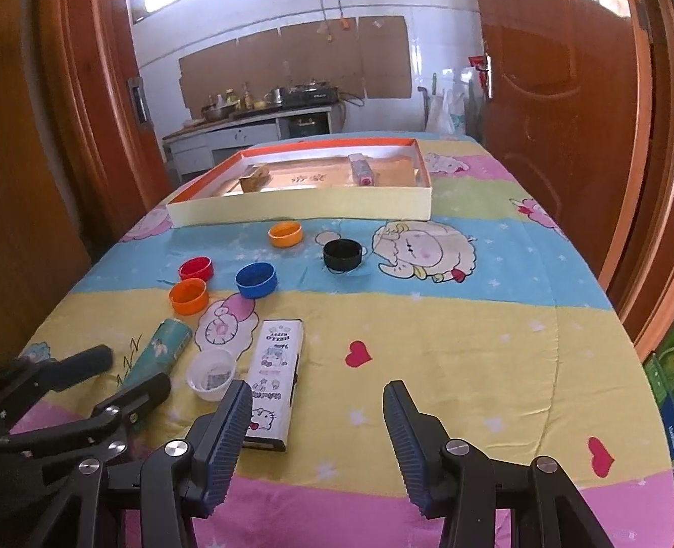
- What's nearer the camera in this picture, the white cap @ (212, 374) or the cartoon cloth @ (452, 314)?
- The white cap.
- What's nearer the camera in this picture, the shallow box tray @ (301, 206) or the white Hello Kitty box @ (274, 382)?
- The white Hello Kitty box.
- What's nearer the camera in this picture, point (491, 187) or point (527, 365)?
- Point (527, 365).
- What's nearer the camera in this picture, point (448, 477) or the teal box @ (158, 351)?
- Point (448, 477).
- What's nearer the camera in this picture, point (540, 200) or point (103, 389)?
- Point (103, 389).
